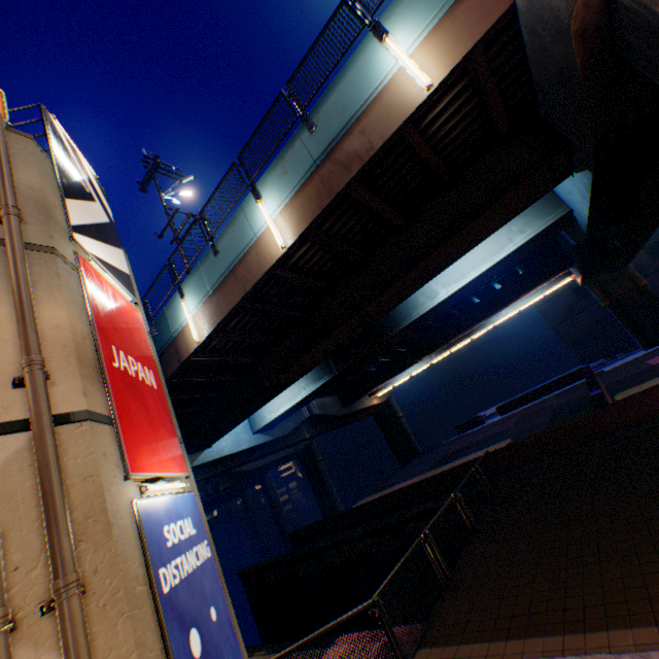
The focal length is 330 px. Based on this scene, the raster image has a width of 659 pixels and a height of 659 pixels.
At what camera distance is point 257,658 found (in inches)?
366

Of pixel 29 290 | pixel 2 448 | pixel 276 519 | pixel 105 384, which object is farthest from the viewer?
pixel 276 519

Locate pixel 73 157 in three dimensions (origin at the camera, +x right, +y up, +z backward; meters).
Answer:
(-6.56, 4.42, -8.45)

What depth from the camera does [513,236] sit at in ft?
45.4

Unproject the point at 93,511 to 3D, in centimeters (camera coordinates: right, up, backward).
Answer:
(-288, -221, -401)

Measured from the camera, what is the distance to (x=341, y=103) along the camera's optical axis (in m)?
8.27

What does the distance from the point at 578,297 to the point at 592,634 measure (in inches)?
1721

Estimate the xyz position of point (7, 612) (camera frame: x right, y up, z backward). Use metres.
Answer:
(-2.87, -2.52, -2.94)

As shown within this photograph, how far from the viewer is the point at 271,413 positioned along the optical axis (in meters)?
22.2

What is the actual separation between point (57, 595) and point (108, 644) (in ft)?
2.74

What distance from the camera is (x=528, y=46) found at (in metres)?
6.68

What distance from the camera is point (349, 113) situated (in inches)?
320

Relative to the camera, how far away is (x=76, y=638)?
123 inches

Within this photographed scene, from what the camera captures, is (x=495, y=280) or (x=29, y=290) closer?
(x=29, y=290)

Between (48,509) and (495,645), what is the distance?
6.64 m

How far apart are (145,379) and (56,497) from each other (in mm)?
3625

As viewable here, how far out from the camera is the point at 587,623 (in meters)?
4.76

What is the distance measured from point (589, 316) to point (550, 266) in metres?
21.4

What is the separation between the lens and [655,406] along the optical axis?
11.0 meters

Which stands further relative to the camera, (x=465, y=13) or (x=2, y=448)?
(x=465, y=13)

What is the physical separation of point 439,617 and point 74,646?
6.45 meters

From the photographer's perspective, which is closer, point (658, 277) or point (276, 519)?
point (658, 277)

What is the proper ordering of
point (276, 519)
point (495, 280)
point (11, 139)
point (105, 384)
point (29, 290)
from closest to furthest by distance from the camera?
point (29, 290) → point (105, 384) → point (11, 139) → point (495, 280) → point (276, 519)
